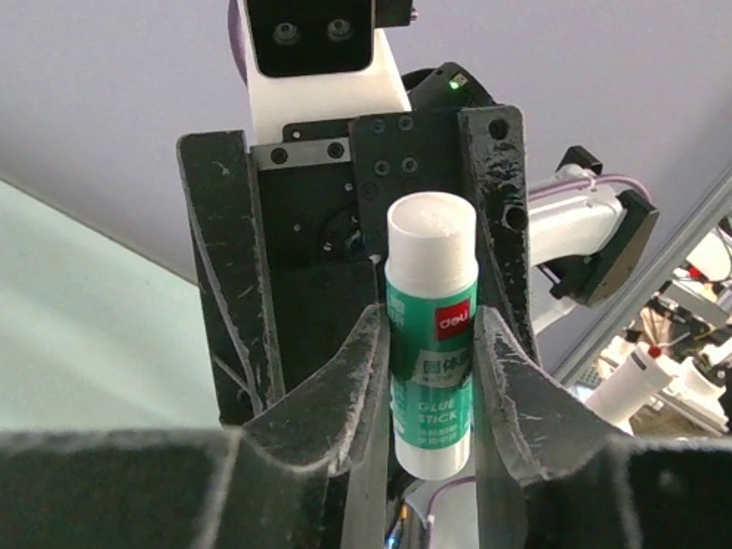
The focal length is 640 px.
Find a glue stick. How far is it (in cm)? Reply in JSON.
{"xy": [429, 267], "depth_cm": 11.9}
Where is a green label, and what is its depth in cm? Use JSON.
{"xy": [429, 345], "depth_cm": 12.6}
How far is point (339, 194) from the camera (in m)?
0.232
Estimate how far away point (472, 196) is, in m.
0.221
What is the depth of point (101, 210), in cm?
88.2
